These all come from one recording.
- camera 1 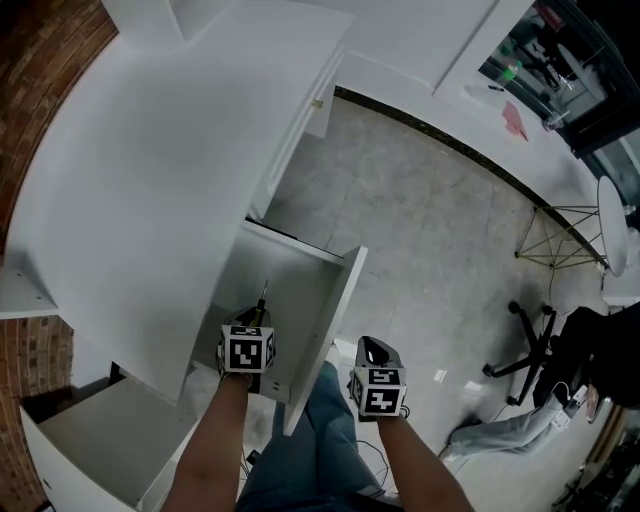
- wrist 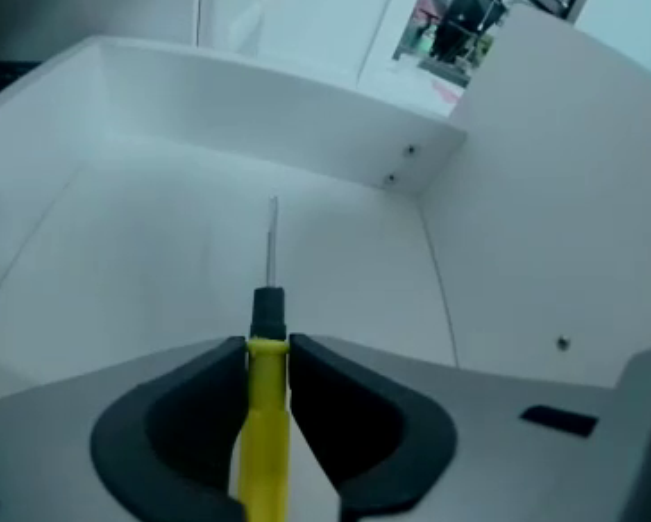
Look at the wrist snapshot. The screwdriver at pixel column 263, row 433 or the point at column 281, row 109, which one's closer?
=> Looks like the screwdriver at pixel column 263, row 433.
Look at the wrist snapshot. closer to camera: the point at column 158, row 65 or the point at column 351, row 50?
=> The point at column 158, row 65 is closest.
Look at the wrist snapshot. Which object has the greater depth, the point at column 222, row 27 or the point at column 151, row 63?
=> The point at column 222, row 27 is the more distant one.
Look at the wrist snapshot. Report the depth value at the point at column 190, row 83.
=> About 15.3 centimeters.
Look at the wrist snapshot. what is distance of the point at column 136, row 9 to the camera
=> Close to 11.0 centimeters.
